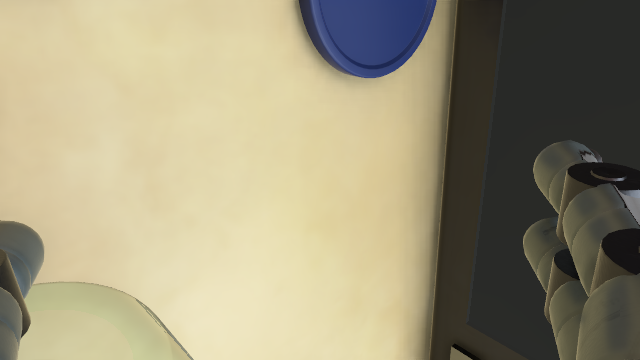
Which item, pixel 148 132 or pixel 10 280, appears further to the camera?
pixel 148 132

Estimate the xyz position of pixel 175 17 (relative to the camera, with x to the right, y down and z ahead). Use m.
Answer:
(-0.058, -0.065, 0.185)

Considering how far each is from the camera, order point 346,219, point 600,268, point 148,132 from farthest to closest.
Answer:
1. point 346,219
2. point 148,132
3. point 600,268

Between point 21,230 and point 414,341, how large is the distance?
0.351 meters

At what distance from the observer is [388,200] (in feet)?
1.043

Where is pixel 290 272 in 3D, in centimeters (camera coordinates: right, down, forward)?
(-1.7, 5.5, 27.3)

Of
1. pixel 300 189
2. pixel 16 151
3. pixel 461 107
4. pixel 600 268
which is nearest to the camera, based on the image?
pixel 600 268

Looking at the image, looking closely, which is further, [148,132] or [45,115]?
[148,132]

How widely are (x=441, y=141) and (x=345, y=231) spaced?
10.5cm

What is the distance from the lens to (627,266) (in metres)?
0.069

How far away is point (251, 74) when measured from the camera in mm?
216

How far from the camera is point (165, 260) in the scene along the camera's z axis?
215 millimetres

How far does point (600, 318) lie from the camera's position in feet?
0.208

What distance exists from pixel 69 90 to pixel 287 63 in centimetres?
9.9

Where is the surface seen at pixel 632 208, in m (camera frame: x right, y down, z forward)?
(0.060, 0.006, 0.090)

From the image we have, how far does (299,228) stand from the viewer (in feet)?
0.878

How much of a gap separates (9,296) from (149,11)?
0.395 ft

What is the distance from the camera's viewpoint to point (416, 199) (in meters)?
0.341

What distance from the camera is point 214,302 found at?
241mm

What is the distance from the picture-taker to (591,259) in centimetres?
8.1

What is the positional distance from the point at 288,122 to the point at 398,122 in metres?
0.091

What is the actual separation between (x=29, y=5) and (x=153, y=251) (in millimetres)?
108

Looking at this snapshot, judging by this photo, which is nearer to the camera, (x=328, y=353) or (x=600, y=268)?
(x=600, y=268)
